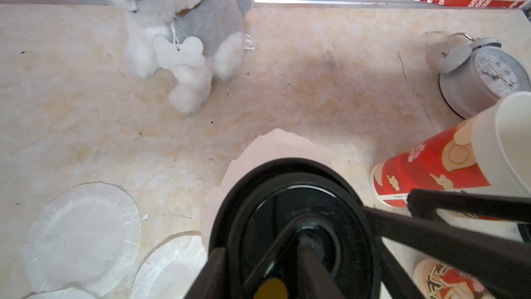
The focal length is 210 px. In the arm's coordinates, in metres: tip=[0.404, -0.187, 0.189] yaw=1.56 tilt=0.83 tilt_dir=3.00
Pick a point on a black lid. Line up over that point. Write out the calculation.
Black lid: at (293, 206)
Going straight down, the gripper lands at: (261, 257)
Offset right in the picture ≈ 0.015 m
Offset up in the picture ≈ 0.020 m
Picture right, in the arm's axes = (cos(yaw), sin(yaw)) = (cos(1.56), sin(1.56)) = (0.011, 1.000)
Picture up, in the arm's axes = (-sin(yaw), cos(yaw)) = (-1.000, 0.011)
Move = offset right × picture right + offset up × picture up = 0.015 × (0.011, 1.000) + 0.020 × (-1.000, 0.011) = (-0.020, 0.015) m
Goal = tip + move = (0.404, -0.187) + (-0.020, 0.015) = (0.384, -0.172) m
Distance to move = √((-0.020)² + 0.015²) = 0.025 m
Lined up already (within 0.02 m)? 0.025 ≥ 0.02, so no
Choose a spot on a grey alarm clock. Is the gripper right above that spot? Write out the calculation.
Grey alarm clock: at (485, 75)
Going straight down, the gripper lands at: (261, 257)
Offset right in the picture ≈ 0.374 m
Offset up in the picture ≈ 0.213 m
Picture right, in the arm's axes = (cos(yaw), sin(yaw)) = (cos(1.56), sin(1.56)) = (0.011, 1.000)
Picture up, in the arm's axes = (-sin(yaw), cos(yaw)) = (-1.000, 0.011)
Move = offset right × picture right + offset up × picture up = 0.374 × (0.011, 1.000) + 0.213 × (-1.000, 0.011) = (-0.209, 0.376) m
Goal = tip + move = (0.404, -0.187) + (-0.209, 0.376) = (0.195, 0.189) m
Distance to move = √((-0.209)² + 0.376²) = 0.430 m
Lined up (within 0.02 m)? 0.430 ≥ 0.02, so no
